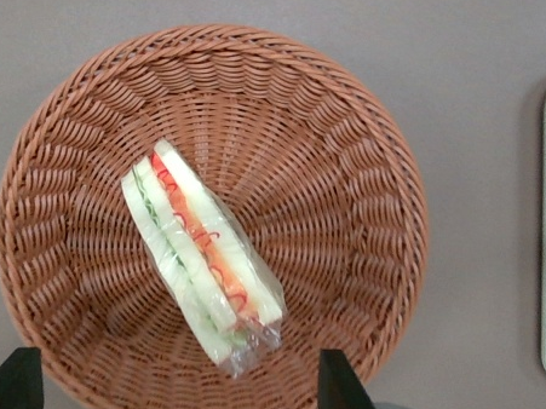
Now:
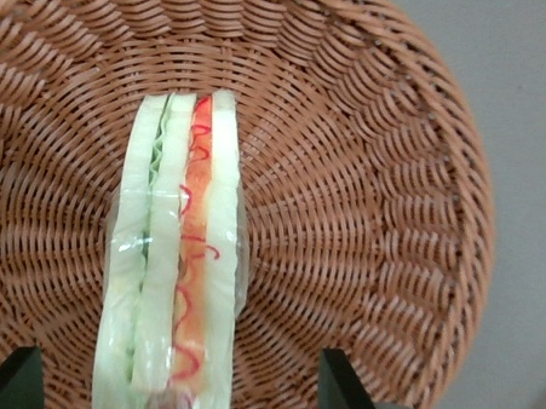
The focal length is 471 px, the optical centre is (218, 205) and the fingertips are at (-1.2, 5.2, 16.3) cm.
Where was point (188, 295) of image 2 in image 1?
[217, 267]
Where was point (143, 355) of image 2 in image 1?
[213, 312]
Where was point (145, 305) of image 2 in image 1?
[198, 287]
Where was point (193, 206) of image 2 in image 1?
[187, 219]
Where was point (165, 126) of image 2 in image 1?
[143, 188]
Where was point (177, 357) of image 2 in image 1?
[233, 301]
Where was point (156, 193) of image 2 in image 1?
[164, 227]
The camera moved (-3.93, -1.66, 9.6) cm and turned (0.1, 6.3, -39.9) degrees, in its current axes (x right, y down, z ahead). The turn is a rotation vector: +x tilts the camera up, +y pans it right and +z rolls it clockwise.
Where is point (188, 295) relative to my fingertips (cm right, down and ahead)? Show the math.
Match in image 1: (217, 267)
Lens distortion: small
Without the rotation = (217, 267) rotated by (-0.1, -6.3, 39.9) degrees = (129, 236)
Parallax in x = 129 - 188 = -59 px
Pixels from centre = 129 - 218 = -89 px
Depth = (focal length * move right - pixels from centre * move ahead) / parallax = (471 * (-3.93) - (-89) * 9.6) / (-59) = (-1851.03 - (-854.4)) / (-59) = -996.63 / (-59) = 16.9 cm
Right of the camera = (x - centre x) * depth / focal length = (188 - 218) * 16.9 / 471 = -1.1 cm
Down from the camera = (y - centre y) * depth / focal length = (295 - 205) * 16.9 / 471 = 3.2 cm
From the fingertips = (right, down, depth) - fingertips = (-1.1, 3.2, 16.9) - (-1.2, 5.2, 16.3) = (0.1, -2.0, 0.6) cm
Between the fingers? no
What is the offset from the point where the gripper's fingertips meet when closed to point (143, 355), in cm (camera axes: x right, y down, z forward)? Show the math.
Match in image 1: (213, 312)
Lens distortion: small
Without the rotation = (213, 312) rotated by (-0.1, -6.3, 39.9) degrees = (96, 268)
Parallax in y = 268 - 355 = -87 px
Pixels from centre = 268 - 205 = 63 px
Depth = (focal length * move down - pixels from centre * move ahead) / parallax = (471 * (-1.66) - 63 * 9.6) / (-87) = (-781.86 - 604.8) / (-87) = -1386.66 / (-87) = 15.9 cm
Right of the camera = (x - centre x) * depth / focal length = (143 - 218) * 15.9 / 471 = -2.5 cm
Down from the camera = (y - centre y) * depth / focal length = (355 - 205) * 15.9 / 471 = 5.1 cm
From the fingertips = (right, down, depth) - fingertips = (-2.5, 5.1, 15.9) - (-1.2, 5.2, 16.3) = (-1.3, -0.1, -0.4) cm
Between the fingers? yes
